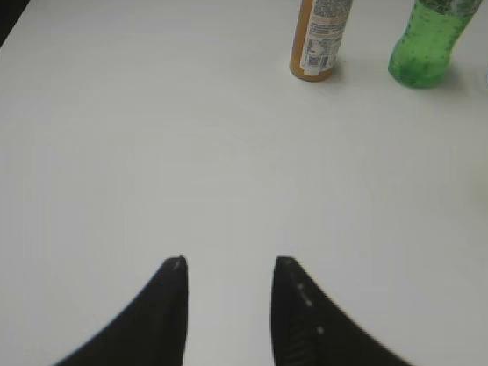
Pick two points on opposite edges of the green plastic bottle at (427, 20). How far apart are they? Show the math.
Physical span ~ 5.2 cm
Edge pixels: (411, 12), (458, 36)
Span in pixels = sqrt((458 - 411)**2 + (36 - 12)**2) = 53 px
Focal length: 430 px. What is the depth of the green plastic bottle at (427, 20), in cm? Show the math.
Depth = focal length * physical span / span in pixels = 430 * 5.2 / 53 = 42.2 cm
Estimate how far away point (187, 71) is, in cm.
49.8
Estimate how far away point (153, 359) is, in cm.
7.2
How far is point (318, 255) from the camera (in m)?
0.355
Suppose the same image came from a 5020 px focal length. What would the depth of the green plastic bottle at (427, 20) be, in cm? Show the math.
Depth = focal length * physical span / span in pixels = 5020 * 5.2 / 53 = 492.5 cm
